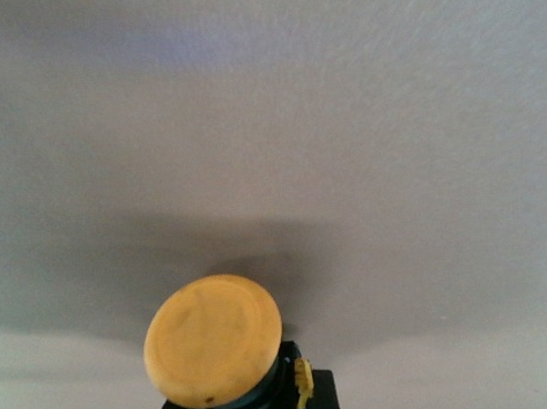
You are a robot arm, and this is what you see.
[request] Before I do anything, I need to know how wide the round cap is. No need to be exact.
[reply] Roughly 38 mm.
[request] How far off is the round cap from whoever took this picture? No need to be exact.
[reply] That's 113 mm.
